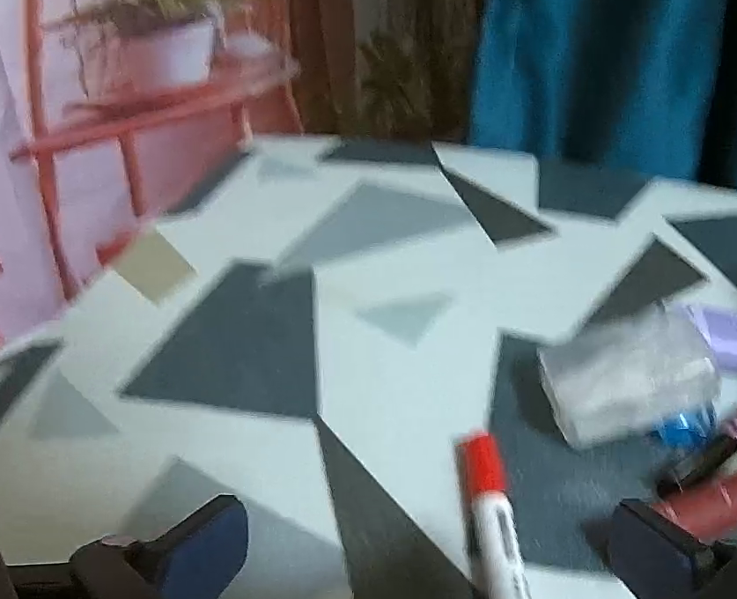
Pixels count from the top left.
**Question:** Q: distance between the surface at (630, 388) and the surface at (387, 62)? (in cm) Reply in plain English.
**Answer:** Straight-line distance, the surface at (630, 388) to the surface at (387, 62): 96.8 cm.

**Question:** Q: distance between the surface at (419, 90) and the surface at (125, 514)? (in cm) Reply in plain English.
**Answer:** Straight-line distance, the surface at (419, 90) to the surface at (125, 514): 106.9 cm.

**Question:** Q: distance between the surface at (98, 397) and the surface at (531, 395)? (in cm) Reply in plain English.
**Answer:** Straight-line distance, the surface at (98, 397) to the surface at (531, 395): 22.9 cm.

